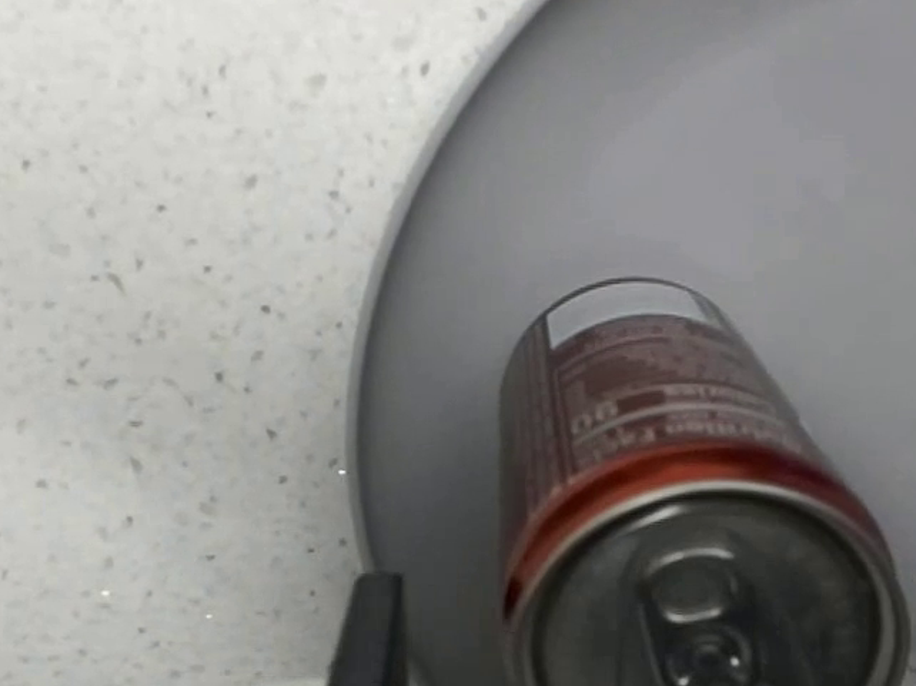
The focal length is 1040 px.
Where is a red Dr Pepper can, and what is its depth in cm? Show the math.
Location: (704, 599)
Edge pixels: (509, 667), (815, 448)
Size in pixels = √((815 − 509)² + (667 − 448)²) = 376 px
Actual size ≈ 5.2 cm
Distance = focal length × actual size / size in pixels = 1040 × 5.2 / 376 = 14.4 cm
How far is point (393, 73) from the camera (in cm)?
20.8
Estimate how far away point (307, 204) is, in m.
0.219
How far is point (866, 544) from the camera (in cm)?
13.7
